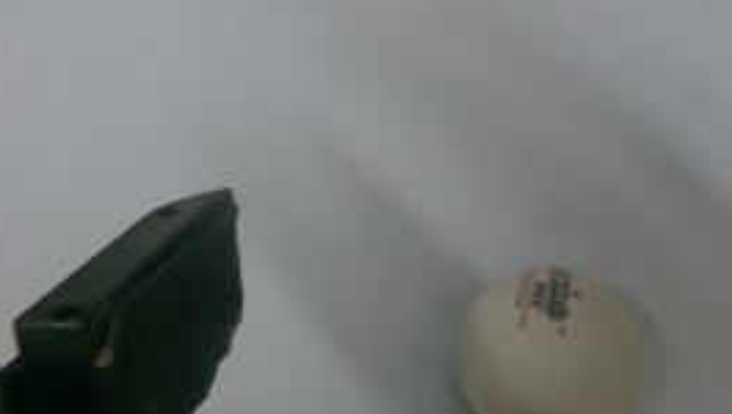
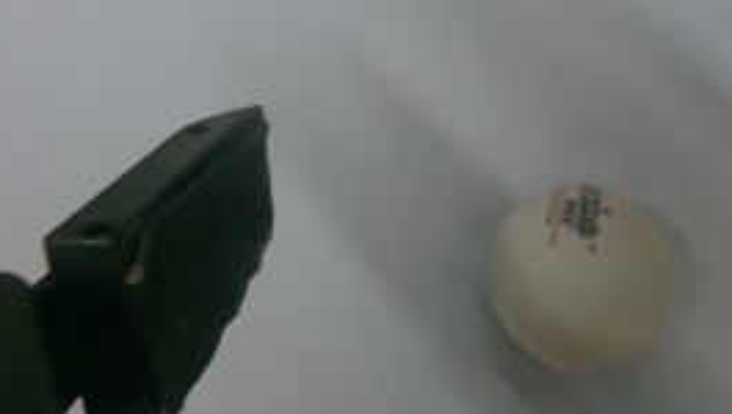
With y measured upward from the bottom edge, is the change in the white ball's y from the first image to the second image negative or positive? positive
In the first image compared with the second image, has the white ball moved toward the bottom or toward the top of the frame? toward the bottom
